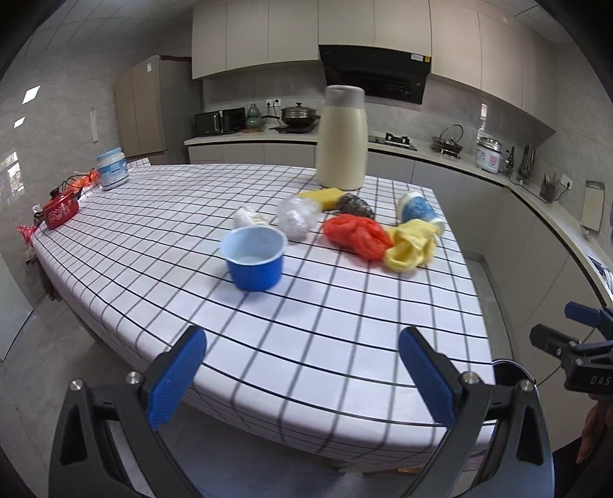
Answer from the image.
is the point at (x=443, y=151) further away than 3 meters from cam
nope
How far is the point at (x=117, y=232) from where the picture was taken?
0.401 meters
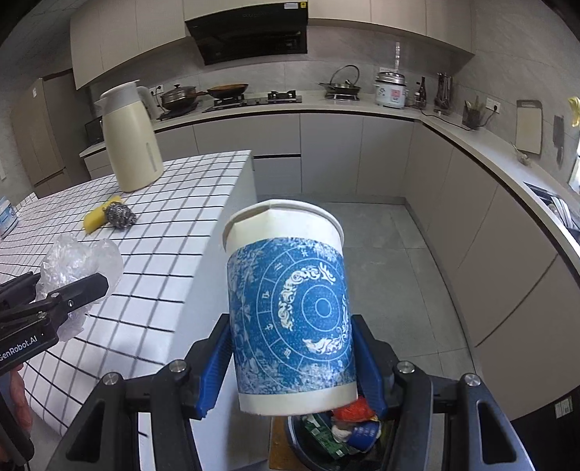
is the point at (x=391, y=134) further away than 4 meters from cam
nope
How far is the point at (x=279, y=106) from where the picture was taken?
1.449 meters
